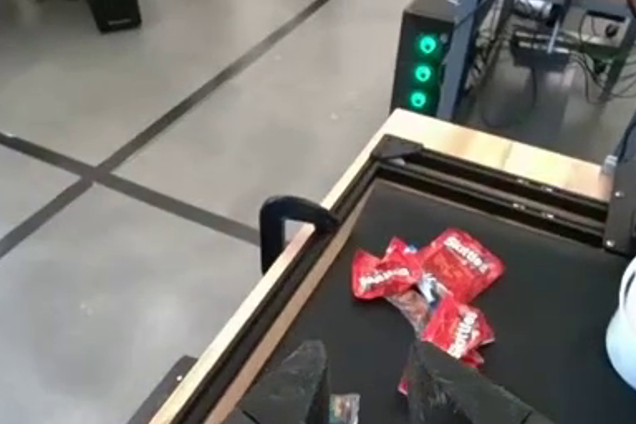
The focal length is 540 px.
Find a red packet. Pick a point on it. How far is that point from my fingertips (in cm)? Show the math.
Where the fingertips would meet: pixel (374, 370), depth ~ 11.0 cm
Red packet: pixel (462, 265), depth ~ 61.8 cm
Ahead = object depth - fingertip depth = 61.8 - 11.0 = 50.8 cm
Right of the fingertips ~ 14.9 cm
Down from the fingertips ~ -3.1 cm
Distance = sqrt(ahead**2 + right**2 + down**2) = sqrt(50.8**2 + 14.9**2 + (-3.1)**2) = 53.0 cm
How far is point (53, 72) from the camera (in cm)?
271.6
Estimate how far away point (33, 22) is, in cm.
309.9
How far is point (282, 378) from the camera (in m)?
0.08
